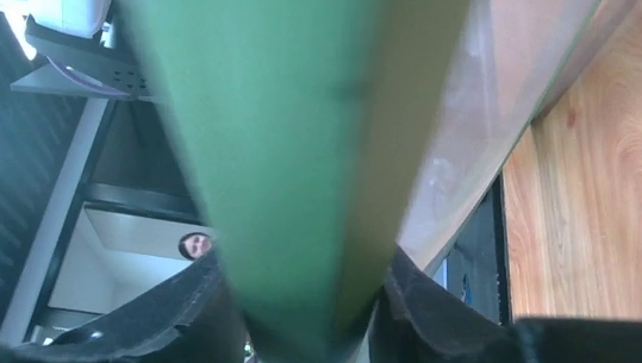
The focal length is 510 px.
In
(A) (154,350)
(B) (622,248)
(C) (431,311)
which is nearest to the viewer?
(A) (154,350)

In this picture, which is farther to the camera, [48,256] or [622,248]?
[48,256]

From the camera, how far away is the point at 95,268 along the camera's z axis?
4.05 metres

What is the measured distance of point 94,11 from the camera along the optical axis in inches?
16.50

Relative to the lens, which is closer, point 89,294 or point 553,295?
point 553,295

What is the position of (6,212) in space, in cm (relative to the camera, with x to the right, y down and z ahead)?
(-226.8, 22.2, 367.0)

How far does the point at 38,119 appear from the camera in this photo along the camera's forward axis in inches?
150.63

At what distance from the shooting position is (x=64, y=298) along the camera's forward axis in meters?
3.98

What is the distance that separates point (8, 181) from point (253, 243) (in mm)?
4185

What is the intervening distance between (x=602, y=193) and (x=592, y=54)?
112 millimetres

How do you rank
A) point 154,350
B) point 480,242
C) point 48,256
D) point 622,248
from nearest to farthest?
point 154,350 < point 622,248 < point 480,242 < point 48,256

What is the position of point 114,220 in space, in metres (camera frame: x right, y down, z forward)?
(-1.644, 0.312, 4.077)

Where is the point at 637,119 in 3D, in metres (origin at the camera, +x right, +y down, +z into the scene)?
(0.202, -0.040, 0.323)

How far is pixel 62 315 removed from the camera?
155.81 inches

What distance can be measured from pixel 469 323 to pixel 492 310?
436 mm

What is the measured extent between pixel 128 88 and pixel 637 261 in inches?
17.38

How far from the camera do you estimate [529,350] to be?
1.43 inches

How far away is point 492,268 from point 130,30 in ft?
1.35

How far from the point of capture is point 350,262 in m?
0.08

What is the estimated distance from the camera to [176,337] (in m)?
0.07

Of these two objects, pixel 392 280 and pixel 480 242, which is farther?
pixel 480 242

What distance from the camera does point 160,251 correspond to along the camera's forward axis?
4.16 meters

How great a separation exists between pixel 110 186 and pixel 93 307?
37.90 inches
